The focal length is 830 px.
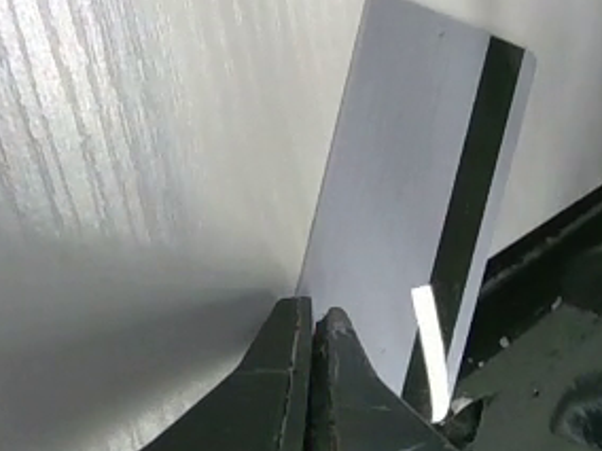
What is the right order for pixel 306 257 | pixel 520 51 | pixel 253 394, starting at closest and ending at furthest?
pixel 253 394
pixel 306 257
pixel 520 51

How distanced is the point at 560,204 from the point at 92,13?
135 mm

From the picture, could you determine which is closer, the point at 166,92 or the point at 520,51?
the point at 166,92

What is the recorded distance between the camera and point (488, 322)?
7.76 inches

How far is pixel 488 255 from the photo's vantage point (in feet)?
0.63

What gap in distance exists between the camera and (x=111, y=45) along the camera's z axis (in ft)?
0.38

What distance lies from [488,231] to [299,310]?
6.3 centimetres

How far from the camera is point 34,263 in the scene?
116 millimetres

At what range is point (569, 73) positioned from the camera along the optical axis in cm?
19.5

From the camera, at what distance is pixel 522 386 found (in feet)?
0.70

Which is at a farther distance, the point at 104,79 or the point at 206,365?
the point at 206,365

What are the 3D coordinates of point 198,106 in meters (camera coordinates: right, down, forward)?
(-0.016, -0.018, 0.128)

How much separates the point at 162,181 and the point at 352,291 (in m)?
0.05

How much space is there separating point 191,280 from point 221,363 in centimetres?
1.8

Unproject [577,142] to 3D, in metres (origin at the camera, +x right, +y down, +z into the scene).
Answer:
(0.069, -0.021, 0.205)

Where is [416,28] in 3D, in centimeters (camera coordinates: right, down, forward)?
(2.2, -3.7, 15.6)

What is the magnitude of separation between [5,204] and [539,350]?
0.15m

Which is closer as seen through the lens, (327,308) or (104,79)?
(104,79)

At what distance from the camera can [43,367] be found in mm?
121

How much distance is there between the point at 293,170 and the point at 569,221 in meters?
0.10

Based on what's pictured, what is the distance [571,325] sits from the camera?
0.726 feet

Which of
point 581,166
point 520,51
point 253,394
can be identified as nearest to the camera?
point 253,394

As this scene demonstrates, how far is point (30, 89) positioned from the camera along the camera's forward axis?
109 millimetres
